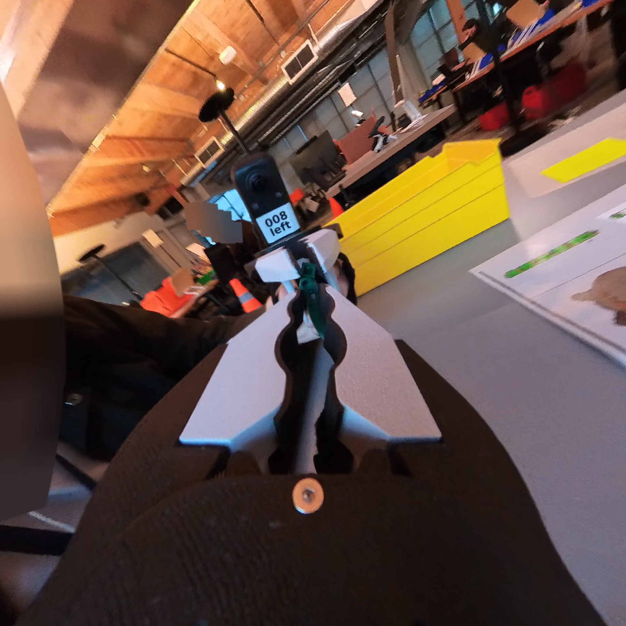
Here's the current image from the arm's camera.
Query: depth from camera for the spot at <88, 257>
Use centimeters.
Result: 390.2 centimeters
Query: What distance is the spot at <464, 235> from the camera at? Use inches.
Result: 14.9 inches
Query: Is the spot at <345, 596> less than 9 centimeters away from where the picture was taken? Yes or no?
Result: yes
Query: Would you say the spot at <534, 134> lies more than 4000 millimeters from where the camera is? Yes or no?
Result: no
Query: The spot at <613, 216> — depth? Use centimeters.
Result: 25.3 centimeters
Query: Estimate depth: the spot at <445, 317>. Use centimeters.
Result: 28.5 centimeters
